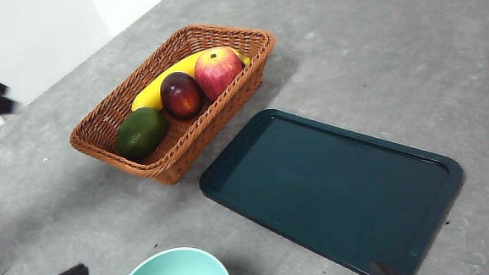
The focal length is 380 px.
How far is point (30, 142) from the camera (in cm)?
66.6
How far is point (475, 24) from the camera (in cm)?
53.8
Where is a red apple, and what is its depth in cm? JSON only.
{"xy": [217, 70], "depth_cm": 52.4}
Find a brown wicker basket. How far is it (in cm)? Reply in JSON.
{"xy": [206, 137], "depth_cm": 51.0}
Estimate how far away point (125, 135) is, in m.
0.527
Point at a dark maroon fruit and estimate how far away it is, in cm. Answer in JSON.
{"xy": [180, 94], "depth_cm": 53.0}
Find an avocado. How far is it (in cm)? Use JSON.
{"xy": [141, 133], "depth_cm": 52.6}
